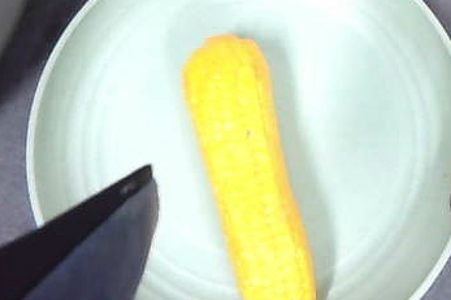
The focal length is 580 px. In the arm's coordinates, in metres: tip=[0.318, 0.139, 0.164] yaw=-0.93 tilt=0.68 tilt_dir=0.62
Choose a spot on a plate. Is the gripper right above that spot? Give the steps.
Plate: pixel (386, 83)
Going straight down, the gripper lands at: (297, 215)
Gap right in the picture ≈ 0.043 m
Gap up in the picture ≈ 0.065 m
Picture right, in the arm's axes = (cos(yaw), sin(yaw)) = (cos(-0.93), sin(-0.93)) = (0.598, -0.802)
Picture up, in the arm's axes = (-sin(yaw), cos(yaw)) = (0.802, 0.598)
Move = gap right × picture right + gap up × picture up = 0.043 × (0.598, -0.802) + 0.065 × (0.802, 0.598) = (0.078, 0.004) m
New position = tip + move = (0.318, 0.139) + (0.078, 0.004) = (0.396, 0.143) m
Distance to move = √(0.078² + 0.004²) = 0.078 m
Lined up (within 0.02 m)? 0.078 ≥ 0.02, so no
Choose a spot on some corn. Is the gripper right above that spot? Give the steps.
Corn: pixel (250, 187)
Going straight down, the gripper lands at: (297, 215)
Gap right in the picture ≈ -0.021 m
Gap up in the picture ≈ 0.011 m
Picture right, in the arm's axes = (cos(yaw), sin(yaw)) = (cos(-0.93), sin(-0.93)) = (0.598, -0.802)
Picture up, in the arm's axes = (-sin(yaw), cos(yaw)) = (0.802, 0.598)
Move = gap right × picture right + gap up × picture up = -0.021 × (0.598, -0.802) + 0.011 × (0.802, 0.598) = (-0.004, 0.023) m
New position = tip + move = (0.318, 0.139) + (-0.004, 0.023) = (0.314, 0.162) m
Distance to move = √((-0.004)² + 0.023²) = 0.023 m
Lined up (within 0.02 m)? 0.023 ≥ 0.02, so no
